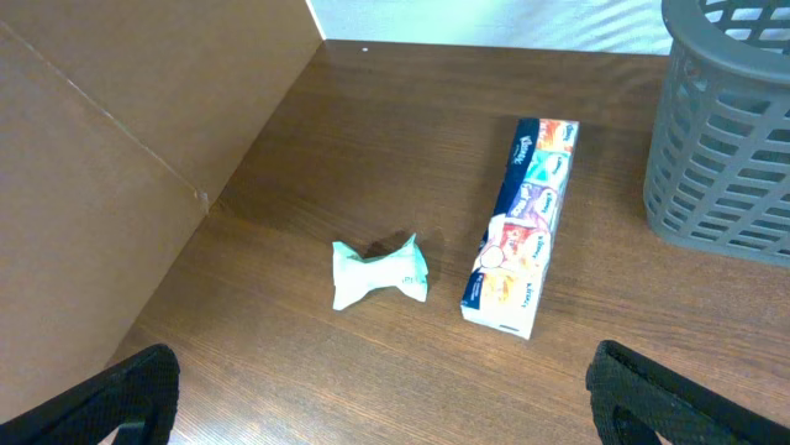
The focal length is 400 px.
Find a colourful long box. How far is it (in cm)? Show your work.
Location: (500, 300)
Endpoints: (494, 213), (555, 231)
Apparent size = √((555 − 494)² + (231 − 213)²) = 64 px
Real size ≈ 6.7 cm
Depth = focal length × real size / apparent size = 400 × 6.7 / 64 = 41.9 cm
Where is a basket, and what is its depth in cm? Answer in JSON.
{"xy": [717, 179], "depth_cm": 30.7}
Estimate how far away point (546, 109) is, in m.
0.581
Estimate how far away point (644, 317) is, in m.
0.413
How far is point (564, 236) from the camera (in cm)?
47.9
